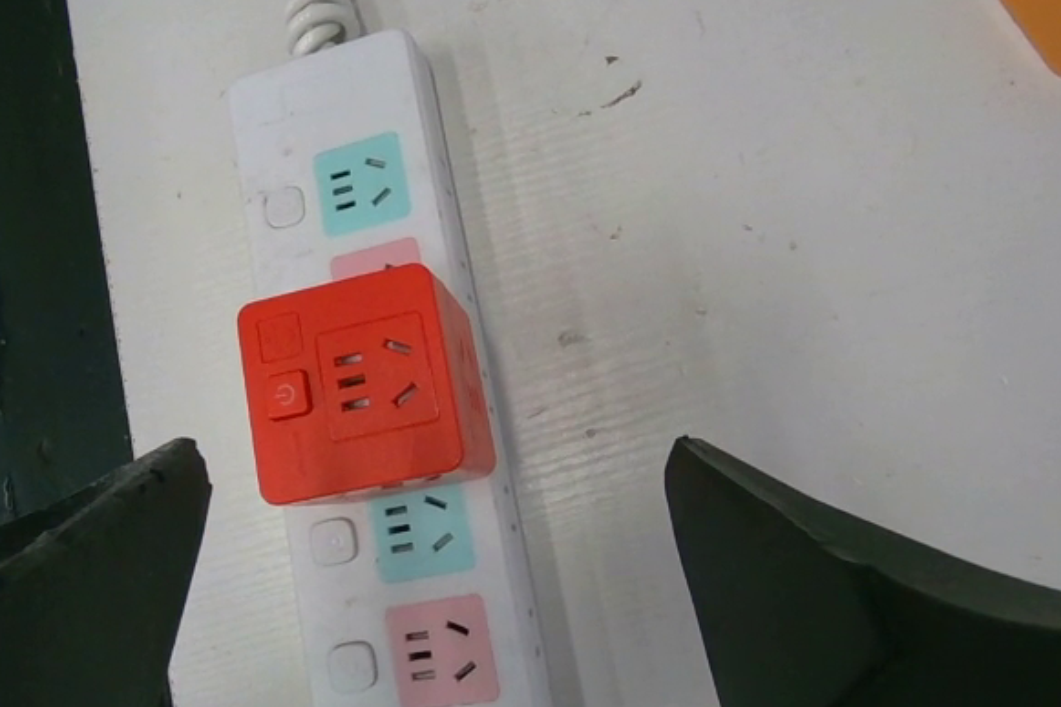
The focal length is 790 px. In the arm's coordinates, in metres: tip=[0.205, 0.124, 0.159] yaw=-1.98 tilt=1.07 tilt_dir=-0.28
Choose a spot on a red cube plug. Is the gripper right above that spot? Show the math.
Red cube plug: at (366, 397)
Going straight down, the gripper lands at: (536, 478)
Gap right in the picture: about -0.035 m
Gap up in the picture: about 0.020 m
Picture right, in the arm's axes = (cos(yaw), sin(yaw)) = (cos(-1.98), sin(-1.98)) = (-0.398, -0.917)
Picture up, in the arm's axes = (-sin(yaw), cos(yaw)) = (0.917, -0.398)
Move = gap right * picture right + gap up * picture up = -0.035 * (-0.398, -0.917) + 0.020 * (0.917, -0.398) = (0.032, 0.024) m
Target = tip + move = (0.205, 0.124) + (0.032, 0.024) = (0.237, 0.148) m
Length of the move = sqrt(0.032^2 + 0.024^2) = 0.040 m
Lined up (within 0.02 m)? 0.040 >= 0.02, so no
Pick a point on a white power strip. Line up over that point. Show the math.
White power strip: at (344, 101)
Going straight down, the gripper lands at: (536, 478)
Gap right in the picture: about -0.065 m
Gap up in the picture: about 0.139 m
Picture right, in the arm's axes = (cos(yaw), sin(yaw)) = (cos(-1.98), sin(-1.98)) = (-0.398, -0.917)
Picture up, in the arm's axes = (-sin(yaw), cos(yaw)) = (0.917, -0.398)
Move = gap right * picture right + gap up * picture up = -0.065 * (-0.398, -0.917) + 0.139 * (0.917, -0.398) = (0.153, 0.004) m
Target = tip + move = (0.205, 0.124) + (0.153, 0.004) = (0.358, 0.128) m
Length of the move = sqrt(0.153^2 + 0.004^2) = 0.153 m
Lined up already (within 0.02 m)? 0.153 >= 0.02, so no
